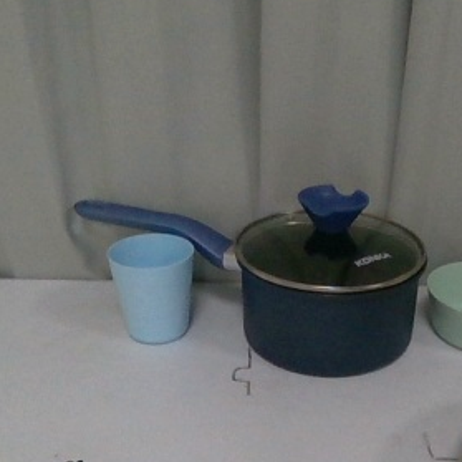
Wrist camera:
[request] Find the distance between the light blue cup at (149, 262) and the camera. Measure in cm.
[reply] 62.0 cm
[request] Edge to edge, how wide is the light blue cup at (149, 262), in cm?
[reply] 6.2 cm
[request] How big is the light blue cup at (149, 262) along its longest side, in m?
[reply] 0.102 m
